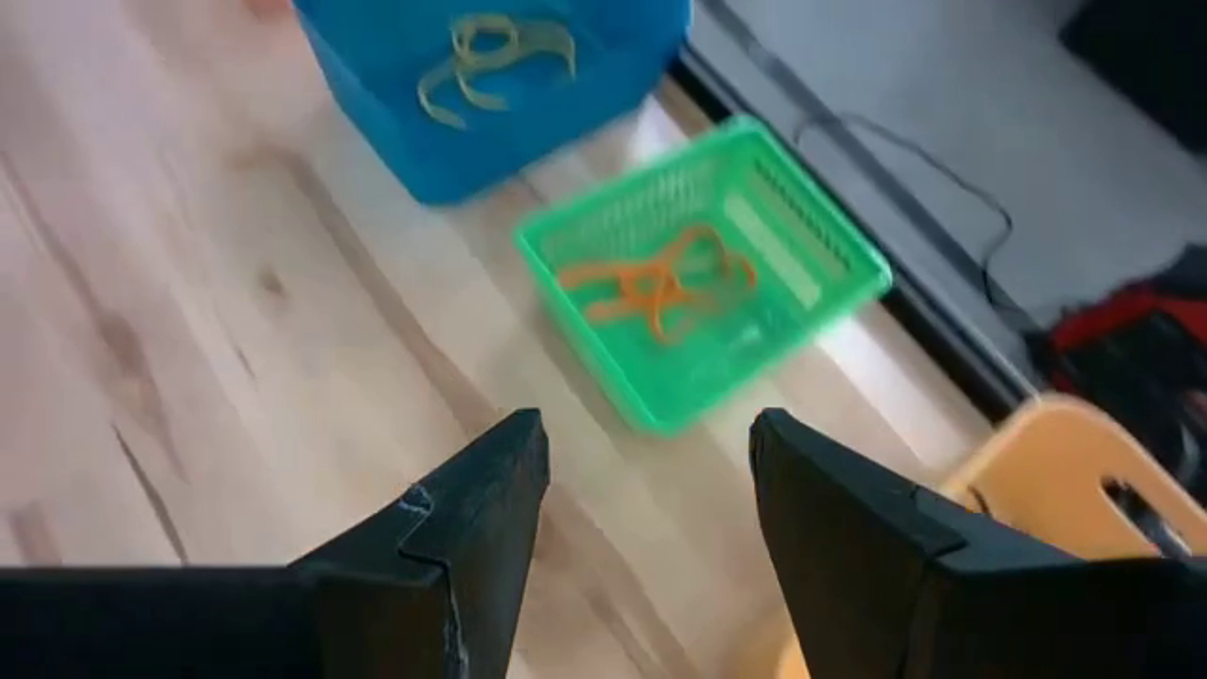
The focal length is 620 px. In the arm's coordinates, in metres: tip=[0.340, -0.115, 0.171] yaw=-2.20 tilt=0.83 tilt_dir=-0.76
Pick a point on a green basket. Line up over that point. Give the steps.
Green basket: pixel (730, 185)
Going straight down, the gripper lands at: (563, 556)
Gap right in the image ~ 0.086 m
Gap up in the image ~ 0.196 m
Image right, in the arm's axes = (cos(yaw), sin(yaw)) = (cos(-2.20), sin(-2.20)) = (-0.589, -0.808)
Image up, in the arm's axes = (-sin(yaw), cos(yaw)) = (0.808, -0.589)
Move = gap right * image right + gap up * image up = 0.086 * (-0.589, -0.808) + 0.196 * (0.808, -0.589) = (0.108, -0.185) m
Target = tip + move = (0.340, -0.115) + (0.108, -0.185) = (0.448, -0.300) m
Distance to move = sqrt(0.108**2 + (-0.185)**2) = 0.214 m
Lined up before the move (within 0.02 m)? 0.214 >= 0.02, so no
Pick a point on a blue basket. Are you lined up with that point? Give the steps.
Blue basket: pixel (380, 38)
Going straight down, the gripper lands at: (563, 556)
Gap right in the image ~ -0.119 m
Gap up in the image ~ 0.279 m
Image right, in the arm's axes = (cos(yaw), sin(yaw)) = (cos(-2.20), sin(-2.20)) = (-0.589, -0.808)
Image up, in the arm's axes = (-sin(yaw), cos(yaw)) = (0.808, -0.589)
Move = gap right * image right + gap up * image up = -0.119 * (-0.589, -0.808) + 0.279 * (0.808, -0.589) = (0.296, -0.068) m
Target = tip + move = (0.340, -0.115) + (0.296, -0.068) = (0.636, -0.183) m
Distance to move = sqrt(0.296**2 + (-0.068)**2) = 0.304 m
Lined up (within 0.02 m)? 0.304 >= 0.02, so no
